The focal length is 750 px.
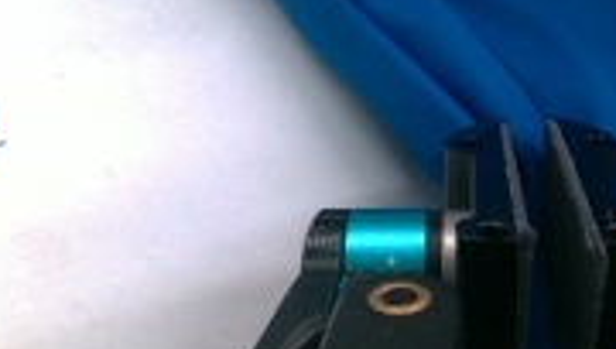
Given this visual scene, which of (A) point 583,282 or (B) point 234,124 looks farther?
(B) point 234,124

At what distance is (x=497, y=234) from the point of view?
3.13 inches

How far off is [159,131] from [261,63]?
0.071ft

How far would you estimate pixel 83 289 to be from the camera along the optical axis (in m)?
0.115

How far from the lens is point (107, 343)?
0.365 feet

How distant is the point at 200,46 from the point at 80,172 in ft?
0.099

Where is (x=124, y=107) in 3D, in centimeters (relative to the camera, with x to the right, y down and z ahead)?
(-2.9, -1.1, 13.0)

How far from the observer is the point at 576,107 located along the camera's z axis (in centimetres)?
12.0

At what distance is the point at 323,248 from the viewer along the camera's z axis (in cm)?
8.7

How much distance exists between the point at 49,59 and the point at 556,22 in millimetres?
87

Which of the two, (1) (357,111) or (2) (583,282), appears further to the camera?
(1) (357,111)

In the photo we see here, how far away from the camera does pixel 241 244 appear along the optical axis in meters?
0.119

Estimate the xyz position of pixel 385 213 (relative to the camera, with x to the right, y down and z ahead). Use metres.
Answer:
(0.010, 0.005, 0.090)

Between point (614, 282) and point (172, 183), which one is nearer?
point (614, 282)

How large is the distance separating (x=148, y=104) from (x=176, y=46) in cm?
1.3

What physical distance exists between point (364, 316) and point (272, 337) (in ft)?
0.040

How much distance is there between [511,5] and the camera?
0.130 m

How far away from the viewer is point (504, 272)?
0.262 ft

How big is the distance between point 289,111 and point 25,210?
4.3 centimetres

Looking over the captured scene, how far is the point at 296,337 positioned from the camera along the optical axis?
0.078m

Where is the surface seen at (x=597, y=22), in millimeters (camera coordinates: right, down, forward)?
(54, -29, 131)
